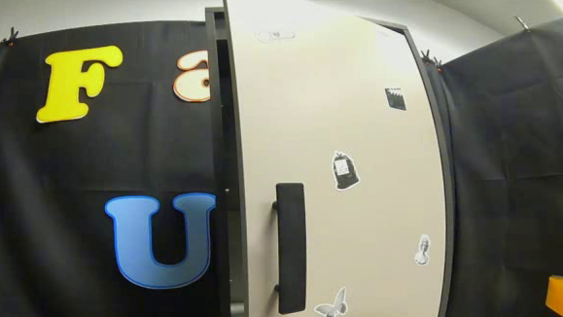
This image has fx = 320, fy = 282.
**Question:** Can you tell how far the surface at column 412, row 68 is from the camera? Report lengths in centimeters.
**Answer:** 50.8

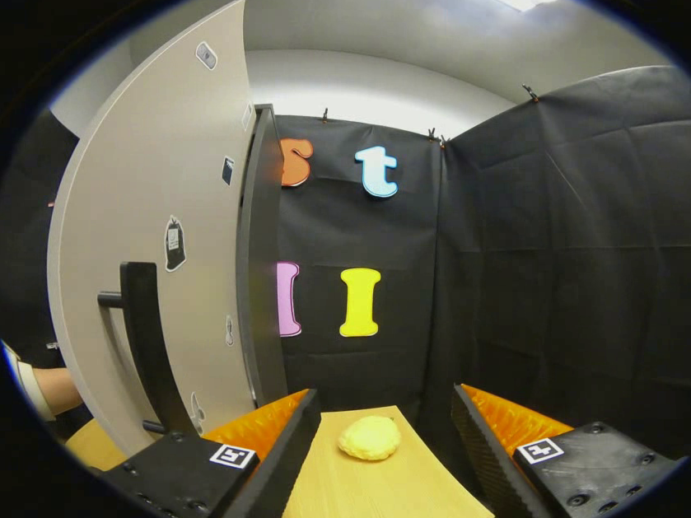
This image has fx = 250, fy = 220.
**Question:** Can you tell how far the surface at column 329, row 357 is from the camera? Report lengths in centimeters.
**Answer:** 81.9

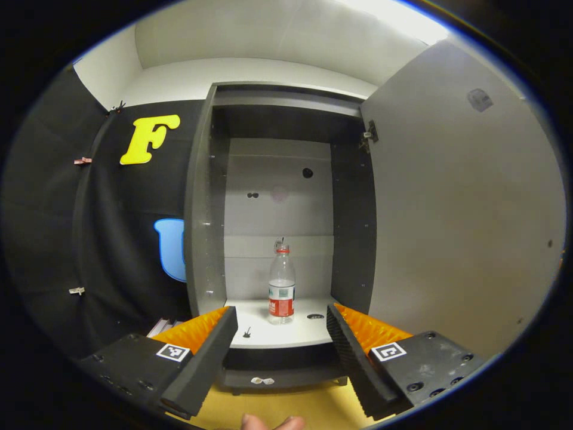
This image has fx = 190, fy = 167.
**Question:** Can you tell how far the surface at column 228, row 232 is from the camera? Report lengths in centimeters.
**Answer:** 59.8

